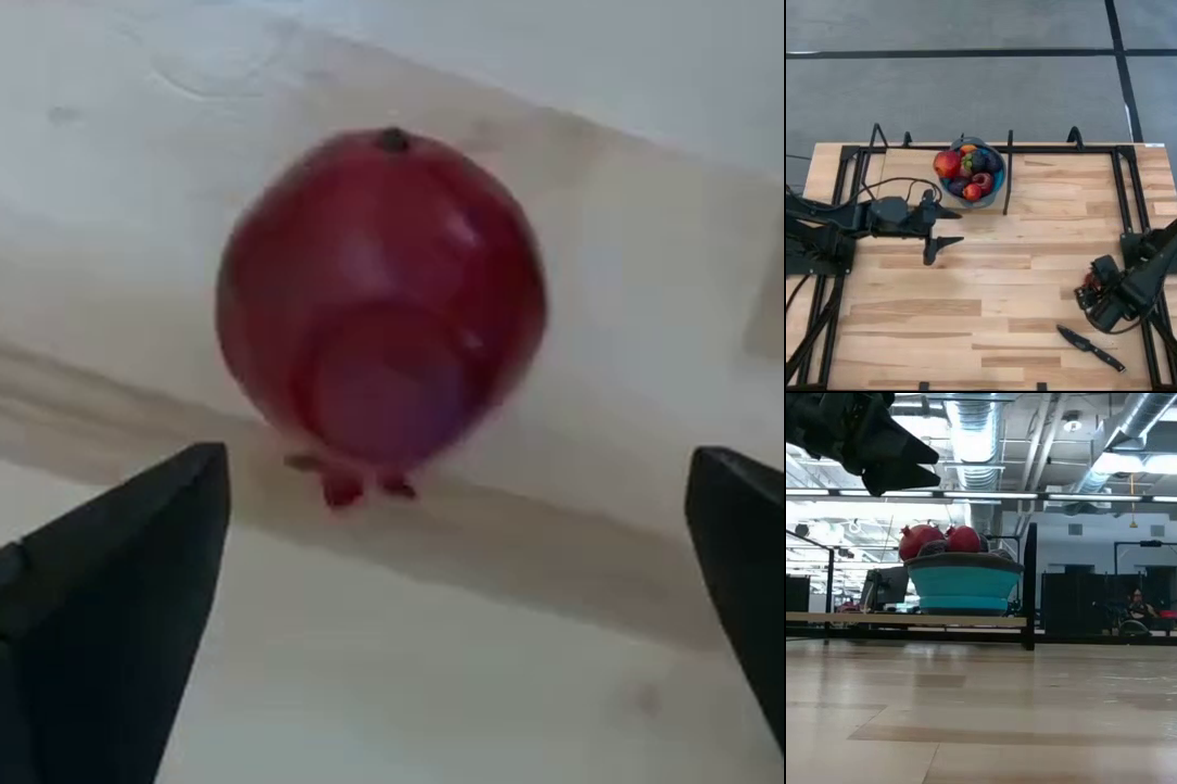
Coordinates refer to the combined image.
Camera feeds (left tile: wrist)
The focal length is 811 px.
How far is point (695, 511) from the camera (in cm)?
10.5
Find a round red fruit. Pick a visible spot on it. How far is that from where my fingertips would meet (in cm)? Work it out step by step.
Where the fingertips would meet: at (464, 479), depth ≈ 10.9 cm
Round red fruit: at (384, 299), depth ≈ 9.9 cm
Forward = object depth − fingertip depth = 9.9 − 10.9 = -1.0 cm
Right of the fingertips ≈ -1.1 cm
Down from the fingertips ≈ -2.4 cm
Distance = √(forward² + right² + down²) = √((-1.0)² + (-1.1)² + (-2.4)²) = 2.8 cm
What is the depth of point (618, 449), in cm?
14.6
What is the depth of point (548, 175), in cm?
14.0
